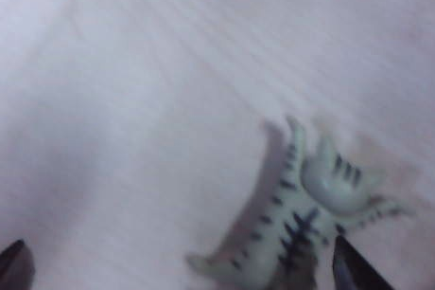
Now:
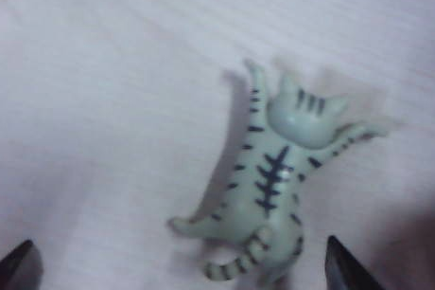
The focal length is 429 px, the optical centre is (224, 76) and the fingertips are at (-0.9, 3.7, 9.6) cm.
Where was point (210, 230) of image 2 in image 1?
[228, 276]
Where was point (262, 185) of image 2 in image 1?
[286, 242]
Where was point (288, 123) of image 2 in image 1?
[321, 187]
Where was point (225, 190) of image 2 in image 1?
[248, 239]
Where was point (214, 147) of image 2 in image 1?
[242, 191]
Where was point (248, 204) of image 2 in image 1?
[269, 258]
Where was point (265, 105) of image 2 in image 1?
[300, 164]
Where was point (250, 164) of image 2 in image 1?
[277, 218]
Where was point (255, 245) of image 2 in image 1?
out of view
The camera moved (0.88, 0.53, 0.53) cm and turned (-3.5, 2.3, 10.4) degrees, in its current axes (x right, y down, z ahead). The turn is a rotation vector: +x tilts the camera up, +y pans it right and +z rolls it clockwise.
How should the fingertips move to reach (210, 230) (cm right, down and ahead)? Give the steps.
Match in image 1: (228, 276)
Lens distortion: small
Corrected for the turn = (228, 276) rotated by (3.5, -2.3, -10.4) degrees = (244, 243)
Parallax in x = 244 - 210 = 34 px
Pixels from centre = 244 - 224 = 20 px
Depth = (focal length * move right - pixels from centre * move ahead) / parallax = (429 * 0.88 - 20 * 0.53) / 34 = (377.52 - 10.6) / 34 = 366.92 / 34 = 10.8 cm
Right of the camera = (x - centre x) * depth / focal length = (210 - 224) * 10.8 / 429 = -0.4 cm
Down from the camera = (y - centre y) * depth / focal length = (230 - 76) * 10.8 / 429 = 3.9 cm
From the fingertips = (right, down, depth) - fingertips = (-0.4, 3.9, 10.8) - (-0.9, 3.7, 9.6) = (0.5, 0.2, 1.2) cm
Between the fingers? maybe
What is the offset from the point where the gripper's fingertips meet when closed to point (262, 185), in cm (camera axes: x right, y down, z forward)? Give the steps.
Match in image 1: (286, 242)
Lens distortion: small
Corrected for the turn = (286, 242) rotated by (3.5, -2.3, -10.4) degrees = (293, 200)
Parallax in x = 293 - 262 = 31 px
Pixels from centre = 293 - 224 = 69 px
Depth = (focal length * move right - pixels from centre * move ahead) / parallax = (429 * 0.88 - 69 * 0.53) / 31 = (377.52 - 36.57) / 31 = 340.95 / 31 = 11.0 cm
Right of the camera = (x - centre x) * depth / focal length = (262 - 224) * 11.0 / 429 = 1.0 cm
Down from the camera = (y - centre y) * depth / focal length = (185 - 76) * 11.0 / 429 = 2.8 cm
From the fingertips = (right, down, depth) - fingertips = (1.0, 2.8, 11.0) - (-0.9, 3.7, 9.6) = (1.9, -0.9, 1.4) cm
Between the fingers? no
